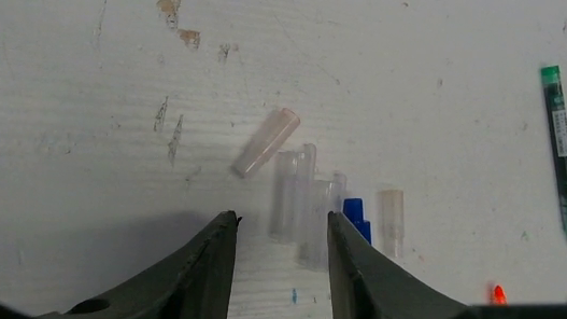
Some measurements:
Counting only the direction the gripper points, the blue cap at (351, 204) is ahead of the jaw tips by 2.8 centimeters.
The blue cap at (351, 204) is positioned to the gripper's right.
